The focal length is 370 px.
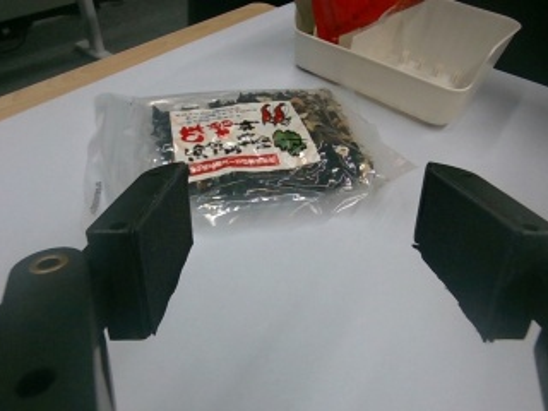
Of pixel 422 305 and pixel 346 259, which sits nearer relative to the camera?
pixel 422 305

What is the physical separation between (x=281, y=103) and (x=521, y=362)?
29.1 cm

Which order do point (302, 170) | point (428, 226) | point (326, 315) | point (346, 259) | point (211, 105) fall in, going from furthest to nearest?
point (211, 105), point (302, 170), point (346, 259), point (326, 315), point (428, 226)

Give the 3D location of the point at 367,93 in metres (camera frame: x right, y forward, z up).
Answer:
(0.111, 0.440, 0.133)

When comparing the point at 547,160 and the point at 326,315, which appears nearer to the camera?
the point at 326,315

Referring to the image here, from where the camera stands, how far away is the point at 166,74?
17.61 inches

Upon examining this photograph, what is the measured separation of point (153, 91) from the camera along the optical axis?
419mm

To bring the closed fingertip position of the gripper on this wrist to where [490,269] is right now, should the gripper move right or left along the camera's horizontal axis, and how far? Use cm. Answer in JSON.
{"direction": "right", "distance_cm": 4.0}

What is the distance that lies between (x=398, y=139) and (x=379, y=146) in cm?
5.0

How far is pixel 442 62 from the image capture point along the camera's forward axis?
19.22 inches

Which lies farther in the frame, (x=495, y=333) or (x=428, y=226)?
(x=428, y=226)

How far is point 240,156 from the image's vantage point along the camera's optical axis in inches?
12.44

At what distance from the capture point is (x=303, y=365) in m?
0.224

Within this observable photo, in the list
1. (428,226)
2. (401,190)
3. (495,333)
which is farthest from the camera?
(401,190)

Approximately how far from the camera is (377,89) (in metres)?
0.427

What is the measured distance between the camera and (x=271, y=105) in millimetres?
374

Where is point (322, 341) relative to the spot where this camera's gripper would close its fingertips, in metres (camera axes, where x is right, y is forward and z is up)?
(0.025, 0.128, -0.091)

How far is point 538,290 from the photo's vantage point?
7.4cm

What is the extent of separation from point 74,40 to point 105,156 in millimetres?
1926

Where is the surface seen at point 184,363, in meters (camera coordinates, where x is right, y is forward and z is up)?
(-0.053, 0.219, -0.093)

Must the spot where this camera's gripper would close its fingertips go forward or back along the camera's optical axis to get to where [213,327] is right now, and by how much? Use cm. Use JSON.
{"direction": "forward", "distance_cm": 12.9}

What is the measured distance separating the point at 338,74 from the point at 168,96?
202 millimetres

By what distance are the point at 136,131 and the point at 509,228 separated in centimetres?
32.6

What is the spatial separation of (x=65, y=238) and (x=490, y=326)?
0.277m

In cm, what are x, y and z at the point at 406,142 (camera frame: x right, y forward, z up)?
(14.2, 39.4, 6.7)

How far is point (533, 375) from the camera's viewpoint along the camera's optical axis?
232 mm

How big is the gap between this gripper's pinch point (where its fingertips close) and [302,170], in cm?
20.8
